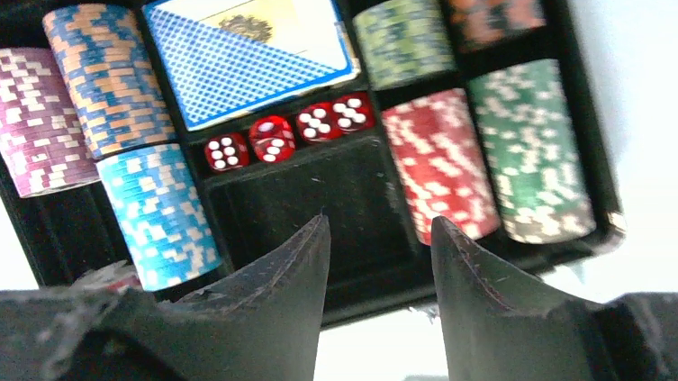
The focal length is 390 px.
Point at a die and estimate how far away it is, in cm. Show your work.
Position in the image: (272, 137)
Opposite edges: (266, 117), (279, 162)
Apparent size = sqrt((279 - 266)^2 + (162 - 117)^2) = 47 px
Physical size: about 2.4 cm
Depth = focal length * physical size / apparent size = 390 * 2.4 / 47 = 19.9 cm
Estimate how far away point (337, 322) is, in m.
0.193
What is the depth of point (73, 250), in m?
0.215
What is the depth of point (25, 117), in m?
0.180
